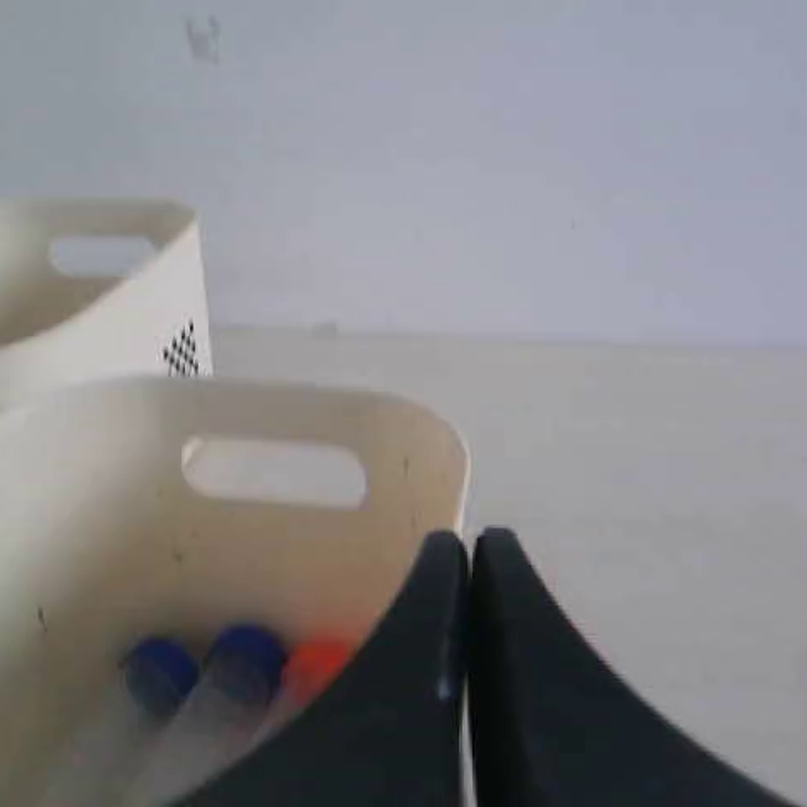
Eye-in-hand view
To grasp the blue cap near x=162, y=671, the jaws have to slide left.
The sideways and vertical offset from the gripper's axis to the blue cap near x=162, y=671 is 13.3 cm to the left and 17.7 cm down.
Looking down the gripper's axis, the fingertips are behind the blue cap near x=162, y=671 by 19.4 cm.
